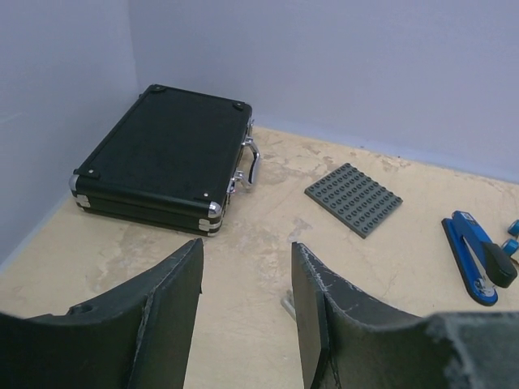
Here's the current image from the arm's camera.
my fingertips and the grey studded plate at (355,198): how far apart? Roughly is fine. Don't use digits.
Answer: Forty-three centimetres
Tell me how far into the scene the stapler sits, measured from the camera. Roughly is fine. Don't use digits.
Answer: Forty-two centimetres
Q: lateral offset of the black case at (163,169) from the end effector's fingertips. Roughly is fine. Don't use digits.
Answer: Thirteen centimetres to the left
Tell me whether the stapler sits left of the fingers. Write 1 for yes and 0 for no.
Answer: 0
Distance the end effector must still advance to draw even with the black case? Roughly is fine. Don't use digits.
Answer: Twenty-five centimetres
